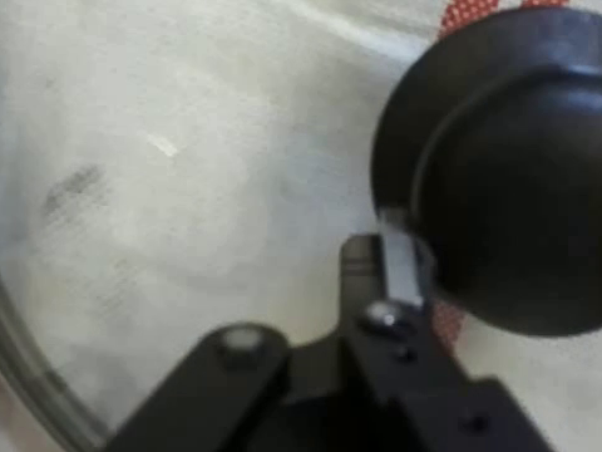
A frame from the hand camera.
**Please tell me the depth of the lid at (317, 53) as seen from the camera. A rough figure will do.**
That's 199 millimeters.

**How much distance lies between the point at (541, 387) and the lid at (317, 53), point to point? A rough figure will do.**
Somewhere around 97 millimeters.

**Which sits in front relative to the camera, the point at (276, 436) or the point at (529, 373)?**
Pretty sure it's the point at (276, 436).

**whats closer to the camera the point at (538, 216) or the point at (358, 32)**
The point at (538, 216) is closest.

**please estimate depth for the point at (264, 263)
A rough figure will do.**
218 millimeters.

